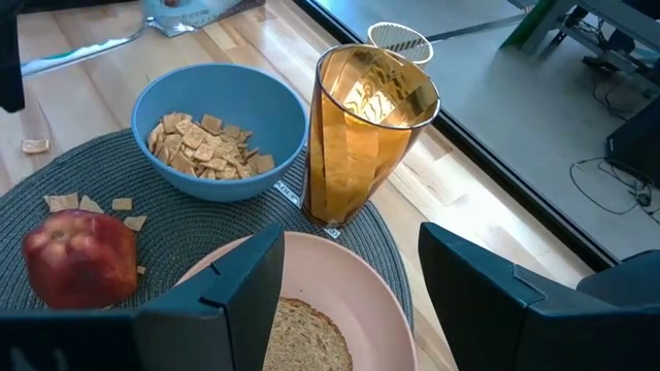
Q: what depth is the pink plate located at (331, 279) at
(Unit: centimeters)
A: Somewhere near 30 cm.
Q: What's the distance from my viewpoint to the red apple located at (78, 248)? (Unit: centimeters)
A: The red apple located at (78, 248) sits about 20 cm away.
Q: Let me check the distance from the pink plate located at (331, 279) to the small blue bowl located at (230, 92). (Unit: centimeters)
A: It comes to 22 cm.
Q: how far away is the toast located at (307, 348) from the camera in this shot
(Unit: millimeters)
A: Approximately 265 mm.
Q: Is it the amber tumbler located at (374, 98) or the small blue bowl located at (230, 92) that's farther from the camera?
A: The small blue bowl is further away.
